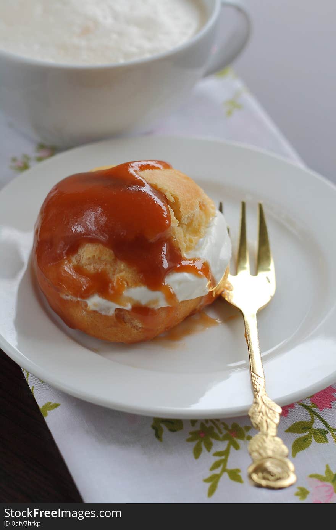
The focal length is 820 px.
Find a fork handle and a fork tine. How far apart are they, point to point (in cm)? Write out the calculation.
Fork handle: pixel (265, 422), depth ~ 31.1 cm
Fork tine: pixel (243, 244), depth ~ 40.5 cm
Difference across the image ~ 7.0 cm
Depth difference = 40.5 - 31.1 = 9.4 cm
Distance = sqrt(difference across the image**2 + depth difference**2) = sqrt(7.0**2 + 9.4**2) = 11.7 cm
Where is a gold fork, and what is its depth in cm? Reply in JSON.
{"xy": [262, 406], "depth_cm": 31.7}
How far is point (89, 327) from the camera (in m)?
0.35
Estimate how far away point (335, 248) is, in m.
0.40
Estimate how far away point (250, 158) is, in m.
0.45
